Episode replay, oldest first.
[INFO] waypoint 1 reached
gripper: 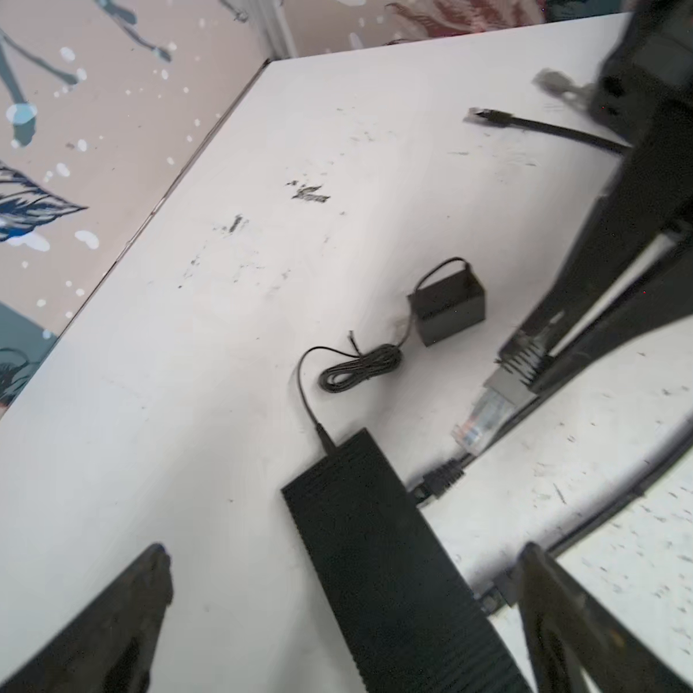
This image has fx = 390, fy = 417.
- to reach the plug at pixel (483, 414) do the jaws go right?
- Yes
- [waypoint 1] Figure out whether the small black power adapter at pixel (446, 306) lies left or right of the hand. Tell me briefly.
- Pretty sure it's right.
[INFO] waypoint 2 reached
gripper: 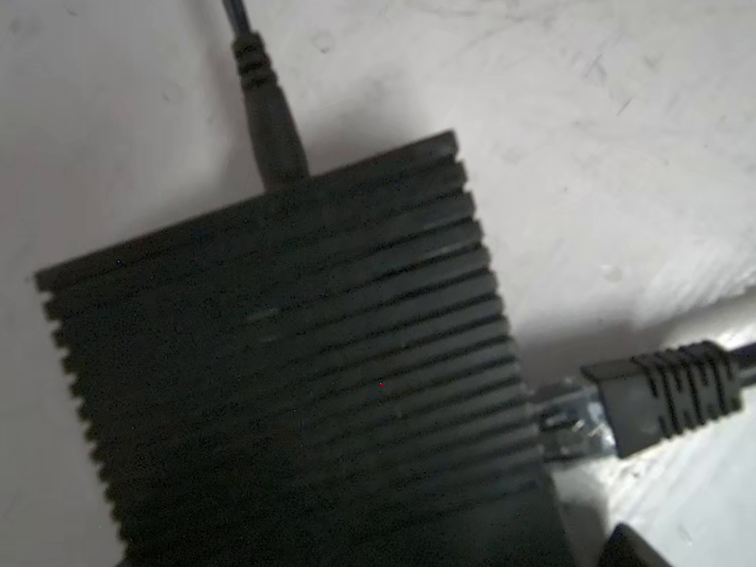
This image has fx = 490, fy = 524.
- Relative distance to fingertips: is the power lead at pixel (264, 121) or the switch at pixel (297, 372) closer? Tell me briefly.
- Looks like the switch.
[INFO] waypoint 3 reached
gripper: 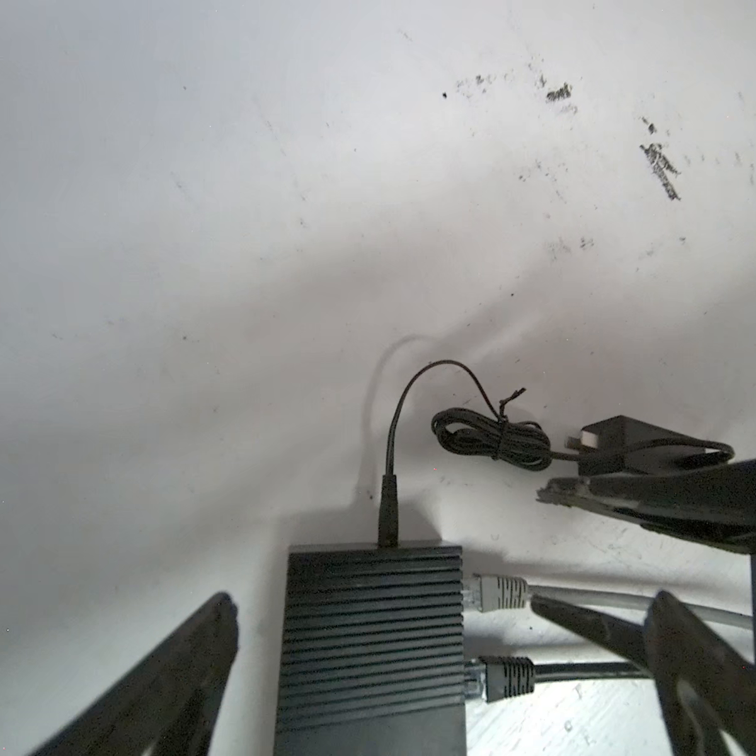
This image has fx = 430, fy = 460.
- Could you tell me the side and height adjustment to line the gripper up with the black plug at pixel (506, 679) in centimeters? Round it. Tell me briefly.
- The offset is 3 centimeters right and 9 centimeters down.
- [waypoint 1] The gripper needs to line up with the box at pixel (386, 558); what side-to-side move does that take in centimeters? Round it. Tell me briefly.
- Should be 3 centimeters right.
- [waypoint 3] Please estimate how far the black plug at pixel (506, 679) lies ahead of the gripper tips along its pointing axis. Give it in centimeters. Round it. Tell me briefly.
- Something like 4 centimeters.
